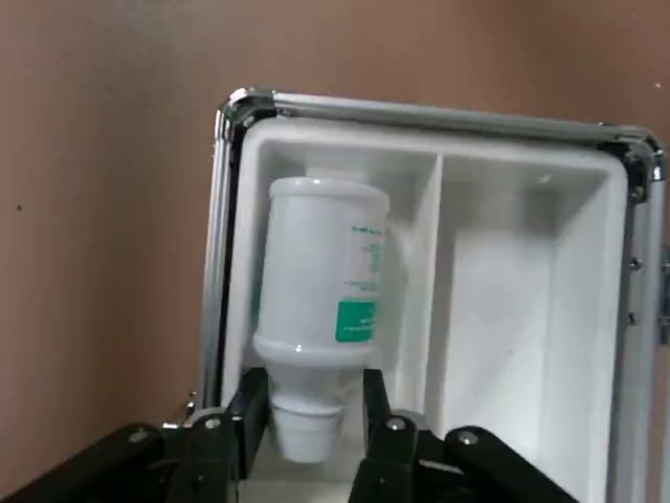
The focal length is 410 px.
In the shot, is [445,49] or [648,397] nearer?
[648,397]

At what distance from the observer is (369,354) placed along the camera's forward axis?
14.2 centimetres

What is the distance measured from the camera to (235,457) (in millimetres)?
107

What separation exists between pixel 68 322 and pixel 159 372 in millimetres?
65

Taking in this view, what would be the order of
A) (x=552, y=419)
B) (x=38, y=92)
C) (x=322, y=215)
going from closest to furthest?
(x=322, y=215)
(x=552, y=419)
(x=38, y=92)

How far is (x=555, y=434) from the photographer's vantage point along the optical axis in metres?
0.171

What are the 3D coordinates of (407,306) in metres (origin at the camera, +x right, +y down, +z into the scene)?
(0.030, 0.021, 0.173)

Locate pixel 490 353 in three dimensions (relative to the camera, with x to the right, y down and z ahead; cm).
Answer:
(6.9, 4.3, 18.1)

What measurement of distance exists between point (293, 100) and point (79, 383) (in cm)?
22.8

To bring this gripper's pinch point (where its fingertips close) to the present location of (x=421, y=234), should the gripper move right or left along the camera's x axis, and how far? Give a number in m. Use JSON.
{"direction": "right", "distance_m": 0.042}

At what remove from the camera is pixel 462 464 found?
94 millimetres

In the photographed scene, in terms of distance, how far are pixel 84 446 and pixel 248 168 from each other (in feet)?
0.739

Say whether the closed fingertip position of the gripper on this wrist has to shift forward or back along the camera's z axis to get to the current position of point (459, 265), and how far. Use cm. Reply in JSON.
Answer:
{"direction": "forward", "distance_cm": 2.5}

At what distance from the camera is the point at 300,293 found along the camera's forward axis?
0.439 ft

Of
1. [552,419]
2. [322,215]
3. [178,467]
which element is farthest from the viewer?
[552,419]

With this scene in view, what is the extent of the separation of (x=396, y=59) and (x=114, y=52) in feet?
0.587

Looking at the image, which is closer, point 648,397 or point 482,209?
point 648,397

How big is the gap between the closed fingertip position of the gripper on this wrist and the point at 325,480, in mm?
46

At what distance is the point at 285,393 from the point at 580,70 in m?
0.276

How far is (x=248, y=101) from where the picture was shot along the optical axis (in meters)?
0.138

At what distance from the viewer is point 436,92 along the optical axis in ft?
0.856

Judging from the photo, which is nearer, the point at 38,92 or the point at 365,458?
the point at 365,458

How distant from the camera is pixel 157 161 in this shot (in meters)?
0.255

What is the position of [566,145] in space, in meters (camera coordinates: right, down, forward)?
(0.085, -0.042, 0.150)

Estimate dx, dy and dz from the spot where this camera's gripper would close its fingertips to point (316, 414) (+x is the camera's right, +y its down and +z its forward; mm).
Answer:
(1, 2, -19)

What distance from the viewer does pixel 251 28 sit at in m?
0.257

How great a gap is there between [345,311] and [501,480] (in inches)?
2.61
